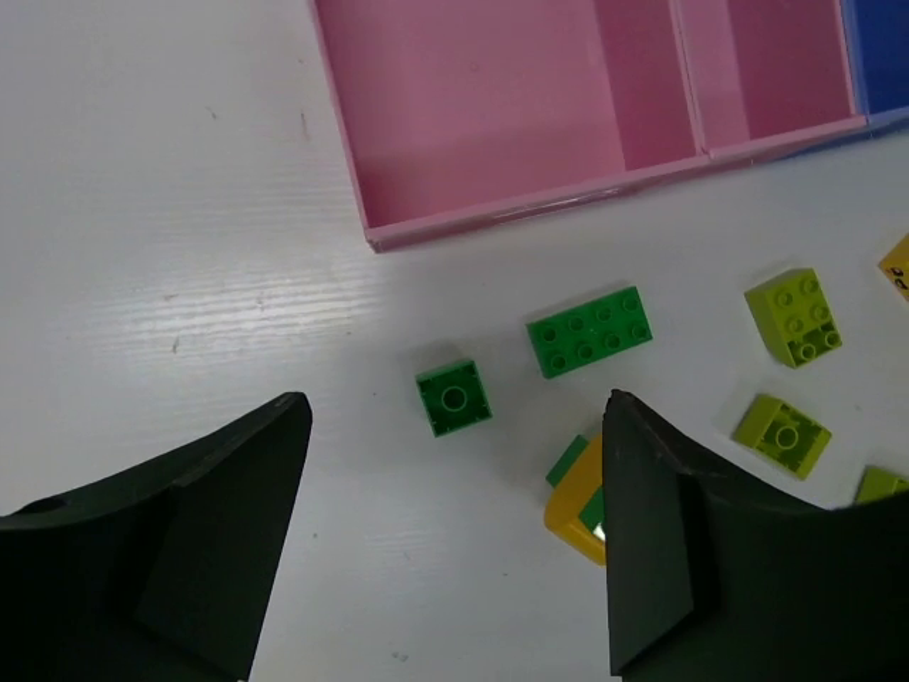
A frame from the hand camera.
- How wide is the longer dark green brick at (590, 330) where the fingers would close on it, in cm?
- approx. 3.2 cm
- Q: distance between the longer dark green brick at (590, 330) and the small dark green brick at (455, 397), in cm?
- approx. 8.2 cm
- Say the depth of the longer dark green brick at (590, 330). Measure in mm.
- approx. 302 mm
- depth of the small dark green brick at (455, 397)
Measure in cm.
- approx. 28.9 cm
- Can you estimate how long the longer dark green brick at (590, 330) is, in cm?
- approx. 6.4 cm
